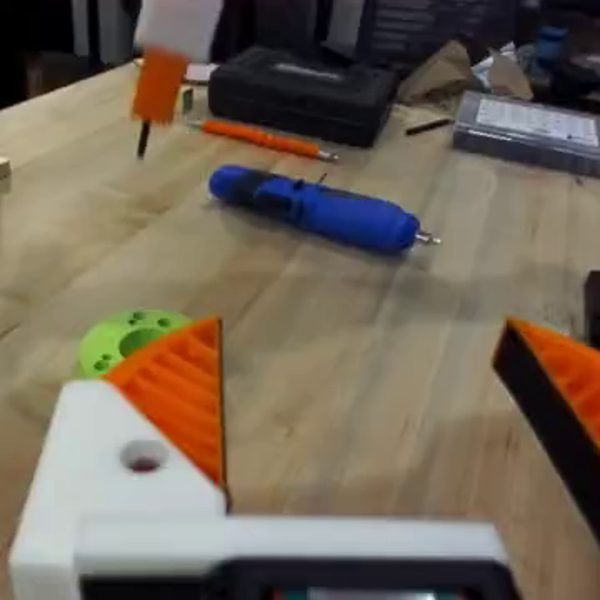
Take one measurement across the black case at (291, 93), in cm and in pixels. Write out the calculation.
True size ~ 23.7 cm
Opposite edges: (210, 78), (389, 112)
Apparent size = sqrt((389 - 210)**2 + (112 - 78)**2) = 182 px
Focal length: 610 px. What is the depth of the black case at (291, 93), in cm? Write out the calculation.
Distance = focal length * true size / apparent size = 610 * 23.7 / 182 = 79.4 cm
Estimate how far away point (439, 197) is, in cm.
68.0
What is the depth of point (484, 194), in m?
0.698
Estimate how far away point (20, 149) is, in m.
0.698
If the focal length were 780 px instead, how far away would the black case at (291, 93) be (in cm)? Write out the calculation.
Distance = focal length * true size / apparent size = 780 * 23.7 / 182 = 101.6 cm
